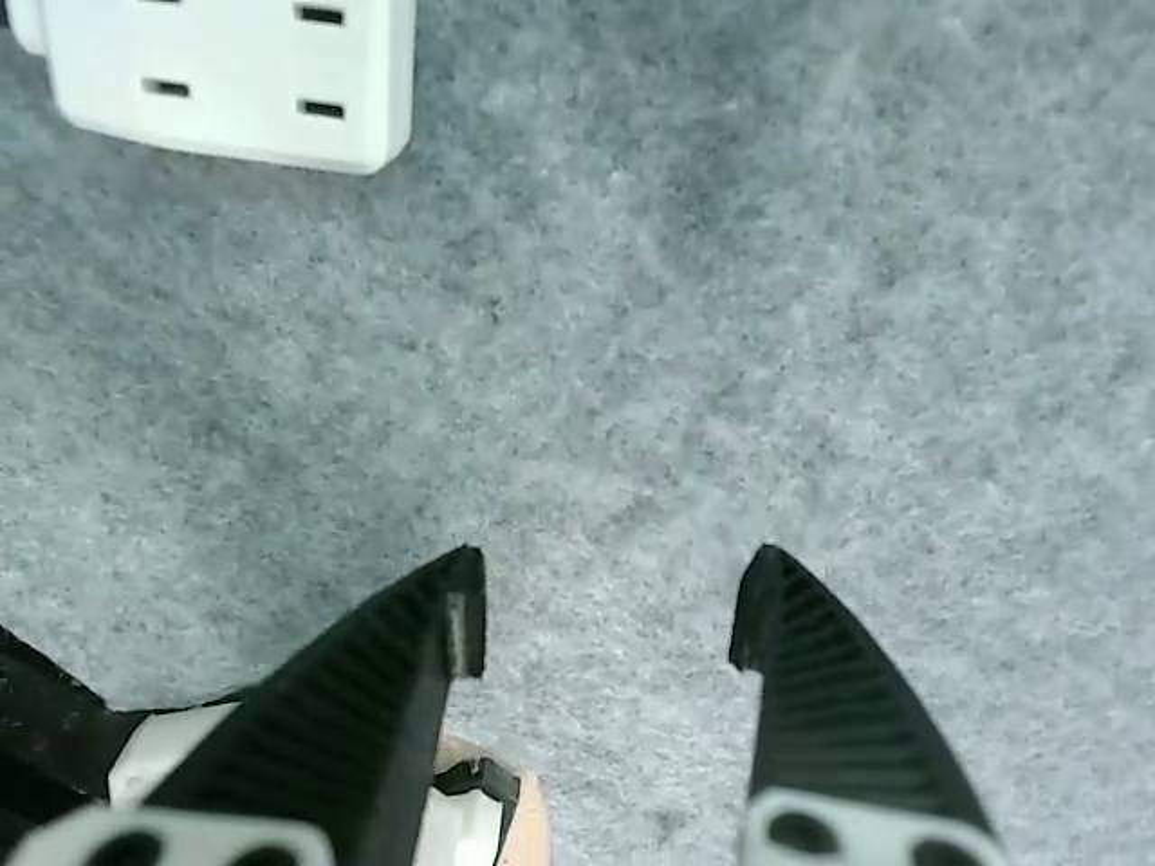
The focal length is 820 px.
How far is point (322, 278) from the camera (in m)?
0.153
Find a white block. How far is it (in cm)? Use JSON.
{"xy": [237, 74], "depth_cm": 11.6}
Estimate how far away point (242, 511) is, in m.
0.181
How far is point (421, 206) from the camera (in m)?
0.146
